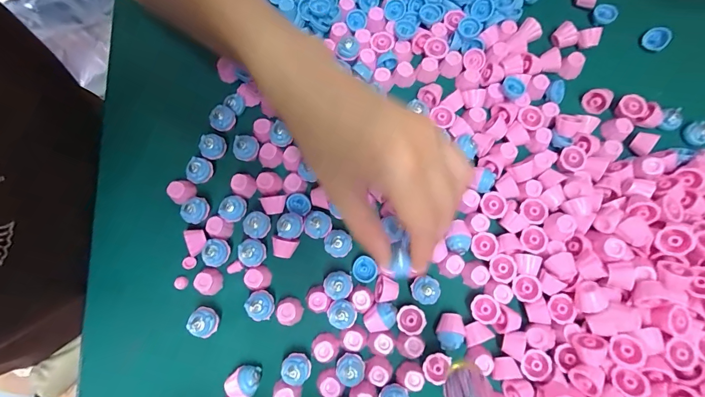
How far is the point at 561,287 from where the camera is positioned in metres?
0.261

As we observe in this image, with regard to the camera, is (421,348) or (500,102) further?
(500,102)

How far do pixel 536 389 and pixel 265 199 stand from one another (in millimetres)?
239

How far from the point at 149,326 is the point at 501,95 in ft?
1.116

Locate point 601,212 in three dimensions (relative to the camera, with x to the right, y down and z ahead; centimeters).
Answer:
(18.8, 1.1, 26.8)

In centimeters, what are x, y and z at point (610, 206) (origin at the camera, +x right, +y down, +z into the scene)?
(19.6, 0.6, 27.0)

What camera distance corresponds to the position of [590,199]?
0.882ft

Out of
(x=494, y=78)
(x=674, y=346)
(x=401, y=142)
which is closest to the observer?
(x=401, y=142)

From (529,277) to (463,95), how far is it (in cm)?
15.3

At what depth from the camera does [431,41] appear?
30.8 cm

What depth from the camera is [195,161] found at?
278 millimetres

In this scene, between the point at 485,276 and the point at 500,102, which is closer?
the point at 485,276

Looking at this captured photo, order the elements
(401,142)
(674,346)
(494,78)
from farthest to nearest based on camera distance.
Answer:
(494,78) → (674,346) → (401,142)

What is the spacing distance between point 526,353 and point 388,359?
99mm

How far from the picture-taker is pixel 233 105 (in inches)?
11.87

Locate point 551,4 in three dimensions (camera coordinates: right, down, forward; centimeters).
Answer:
(18.5, -18.0, 33.0)

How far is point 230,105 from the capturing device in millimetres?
300

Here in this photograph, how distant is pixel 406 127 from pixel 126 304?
0.869ft

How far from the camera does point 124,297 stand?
28.6 centimetres

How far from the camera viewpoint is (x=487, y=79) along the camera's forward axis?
302 mm

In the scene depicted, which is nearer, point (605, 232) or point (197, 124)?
point (605, 232)

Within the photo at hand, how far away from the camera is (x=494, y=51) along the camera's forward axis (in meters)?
0.306

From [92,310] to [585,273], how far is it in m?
0.376
